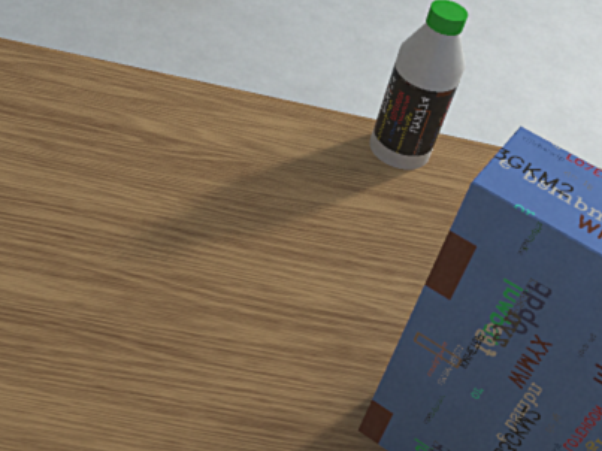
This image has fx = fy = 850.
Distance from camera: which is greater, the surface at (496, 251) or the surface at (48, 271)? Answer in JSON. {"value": "surface at (48, 271)"}
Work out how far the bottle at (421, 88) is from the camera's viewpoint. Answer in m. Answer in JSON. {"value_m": 0.683}
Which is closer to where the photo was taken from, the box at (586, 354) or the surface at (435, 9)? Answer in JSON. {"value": "box at (586, 354)"}
